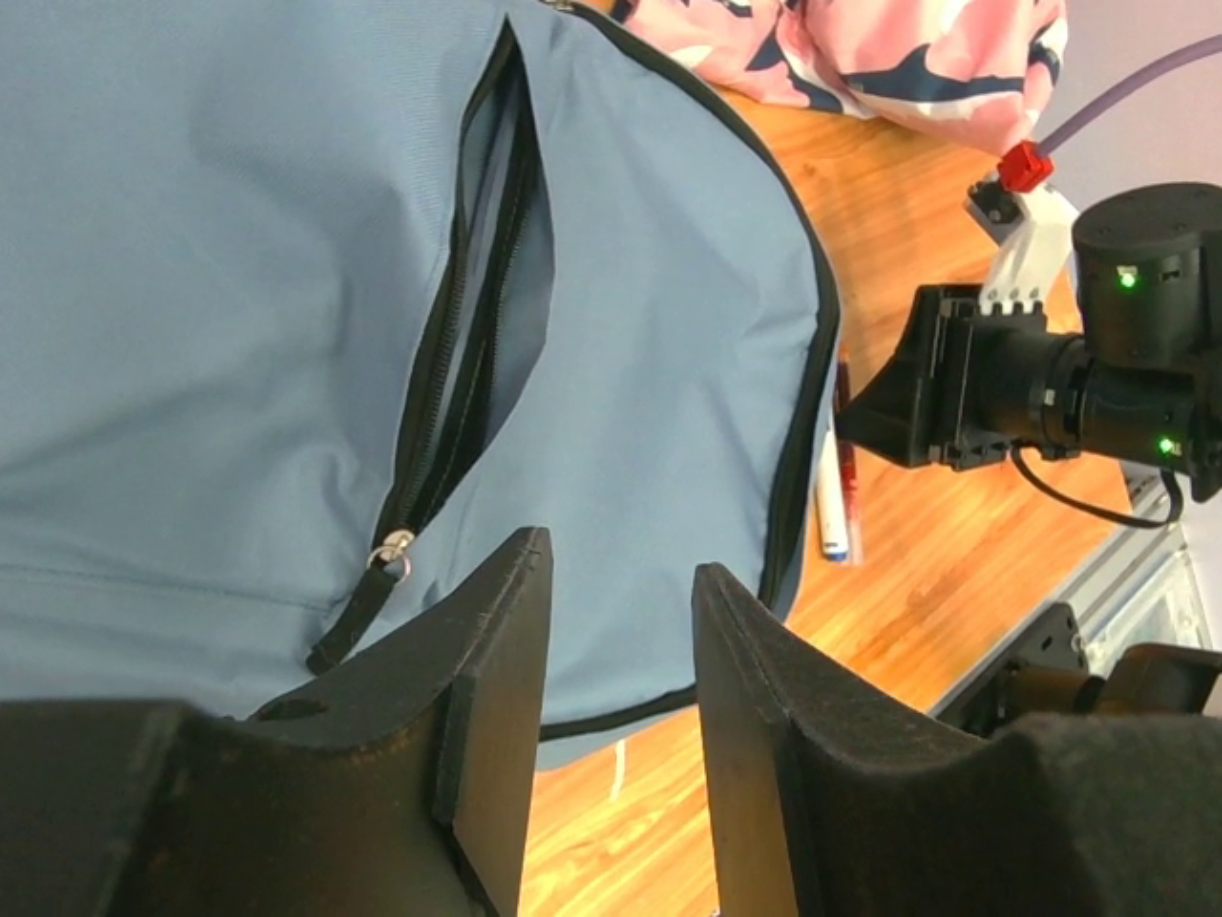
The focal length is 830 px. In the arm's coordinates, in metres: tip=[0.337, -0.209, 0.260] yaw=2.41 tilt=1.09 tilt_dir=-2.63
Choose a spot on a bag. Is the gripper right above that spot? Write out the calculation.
Bag: at (310, 287)
Going straight down, the gripper lands at: (414, 564)
Error right in the picture ≈ -0.036 m
Error up in the picture ≈ 0.079 m
Picture right, in the arm's axes = (cos(yaw), sin(yaw)) = (cos(2.41), sin(2.41)) = (-0.744, 0.668)
Picture up, in the arm's axes = (-sin(yaw), cos(yaw)) = (-0.668, -0.744)
Move = error right × picture right + error up × picture up = -0.036 × (-0.744, 0.668) + 0.079 × (-0.668, -0.744) = (-0.026, -0.083) m
Target = tip + move = (0.337, -0.209) + (-0.026, -0.083) = (0.311, -0.292) m
Distance to move = √((-0.026)² + (-0.083)²) = 0.087 m
Lined up (within 0.02 m)? 0.087 ≥ 0.02, so no
